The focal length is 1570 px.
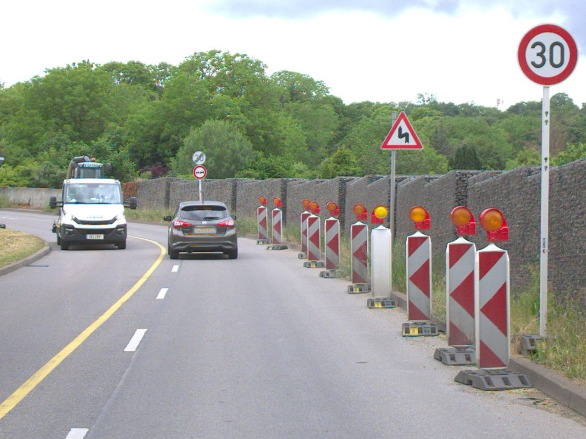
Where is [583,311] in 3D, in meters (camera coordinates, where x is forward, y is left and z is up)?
(14.50, -2.67, -0.84)

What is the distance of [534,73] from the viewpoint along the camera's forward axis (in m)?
14.9

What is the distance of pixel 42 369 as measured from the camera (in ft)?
50.3

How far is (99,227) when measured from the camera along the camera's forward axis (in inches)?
1891

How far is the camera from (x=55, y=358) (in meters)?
16.4

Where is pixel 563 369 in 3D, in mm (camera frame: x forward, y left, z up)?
(13993, -2396, -1323)

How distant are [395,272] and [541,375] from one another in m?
9.99

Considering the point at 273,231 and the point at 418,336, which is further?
the point at 273,231

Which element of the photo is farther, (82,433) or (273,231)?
(273,231)

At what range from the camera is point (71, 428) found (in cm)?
1122

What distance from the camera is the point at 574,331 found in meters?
14.1

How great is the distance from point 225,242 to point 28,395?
2701cm

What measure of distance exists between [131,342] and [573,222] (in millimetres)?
5257

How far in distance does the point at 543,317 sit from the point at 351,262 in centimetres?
1619

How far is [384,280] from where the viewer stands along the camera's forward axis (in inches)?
940

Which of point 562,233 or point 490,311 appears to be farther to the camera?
point 562,233

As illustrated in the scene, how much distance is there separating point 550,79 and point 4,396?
5872 millimetres

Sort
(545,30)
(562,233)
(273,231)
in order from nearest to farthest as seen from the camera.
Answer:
(545,30), (562,233), (273,231)

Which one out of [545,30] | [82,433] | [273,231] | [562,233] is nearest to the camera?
[82,433]

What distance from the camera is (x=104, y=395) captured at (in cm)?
1325

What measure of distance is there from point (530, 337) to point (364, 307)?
878cm

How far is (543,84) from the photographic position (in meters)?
15.0

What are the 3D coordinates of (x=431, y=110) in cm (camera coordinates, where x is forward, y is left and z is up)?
(3022, -265, 207)
